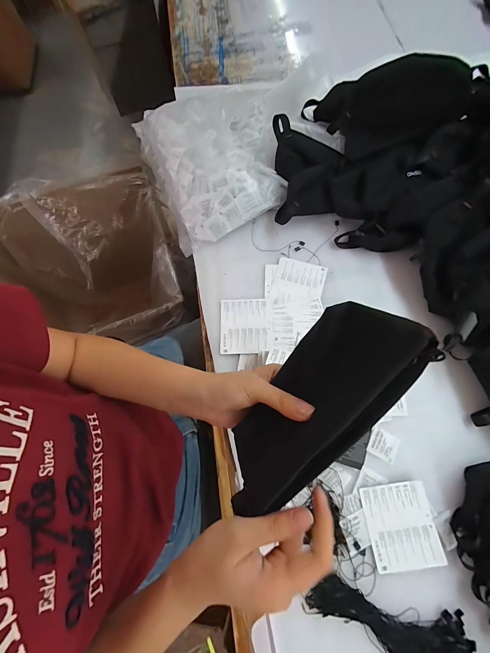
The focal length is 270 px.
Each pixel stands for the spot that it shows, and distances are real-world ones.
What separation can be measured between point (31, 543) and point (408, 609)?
443 millimetres

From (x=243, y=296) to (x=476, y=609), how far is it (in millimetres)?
531

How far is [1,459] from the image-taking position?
186mm

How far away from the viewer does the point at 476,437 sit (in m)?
0.399

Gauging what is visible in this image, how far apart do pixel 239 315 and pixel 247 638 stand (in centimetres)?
43.8

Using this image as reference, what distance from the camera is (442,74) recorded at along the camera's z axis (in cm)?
43.8

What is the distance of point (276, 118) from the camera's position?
51.6 cm

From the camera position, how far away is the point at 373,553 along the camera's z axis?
359 mm

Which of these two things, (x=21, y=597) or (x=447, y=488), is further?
(x=447, y=488)

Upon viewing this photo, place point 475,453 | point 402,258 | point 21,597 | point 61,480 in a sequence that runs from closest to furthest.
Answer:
point 21,597 → point 61,480 → point 475,453 → point 402,258

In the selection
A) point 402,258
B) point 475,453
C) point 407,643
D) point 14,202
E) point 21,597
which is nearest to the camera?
point 21,597

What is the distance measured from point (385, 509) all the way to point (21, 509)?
41.9 centimetres

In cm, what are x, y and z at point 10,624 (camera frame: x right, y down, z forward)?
(-14.4, 18.3, 16.3)

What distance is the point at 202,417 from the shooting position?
0.924 feet

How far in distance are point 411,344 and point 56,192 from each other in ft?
3.160

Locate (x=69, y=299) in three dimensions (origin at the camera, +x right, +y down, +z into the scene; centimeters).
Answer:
(-70.1, -10.9, 106.6)

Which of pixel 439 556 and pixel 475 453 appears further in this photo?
pixel 475 453

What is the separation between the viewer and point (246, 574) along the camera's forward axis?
0.628ft

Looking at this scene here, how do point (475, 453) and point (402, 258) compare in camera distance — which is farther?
point (402, 258)

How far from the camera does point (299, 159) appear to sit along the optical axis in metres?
0.541

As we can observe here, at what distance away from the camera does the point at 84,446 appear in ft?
0.821

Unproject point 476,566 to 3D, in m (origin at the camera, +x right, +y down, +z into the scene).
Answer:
(0.293, 0.304, 0.337)

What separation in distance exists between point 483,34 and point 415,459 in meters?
1.247
